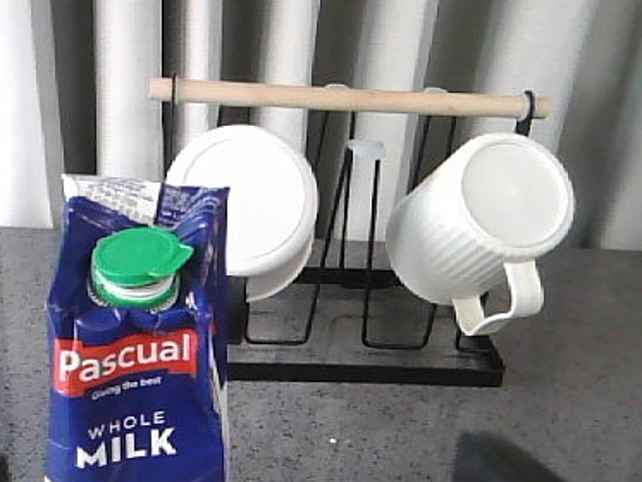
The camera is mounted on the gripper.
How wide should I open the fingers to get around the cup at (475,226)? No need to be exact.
11 cm
